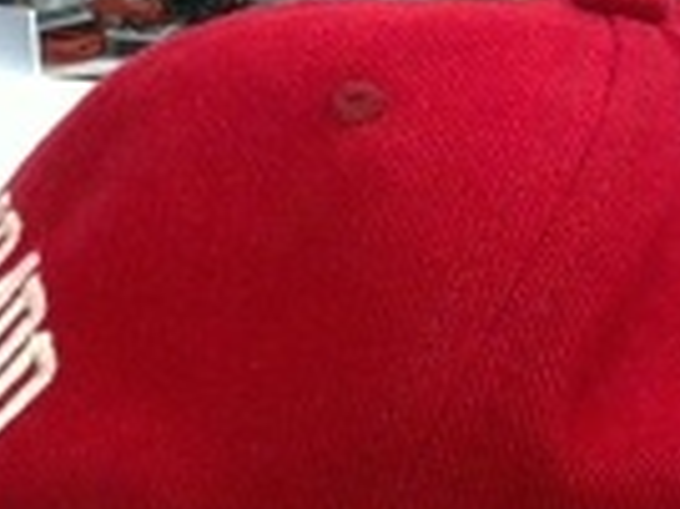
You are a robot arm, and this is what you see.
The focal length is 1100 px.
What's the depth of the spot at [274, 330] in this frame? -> 14.3 cm.
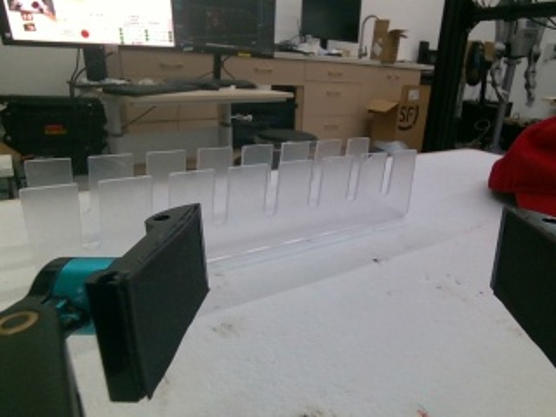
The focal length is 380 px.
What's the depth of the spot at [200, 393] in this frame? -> 16.9 cm.
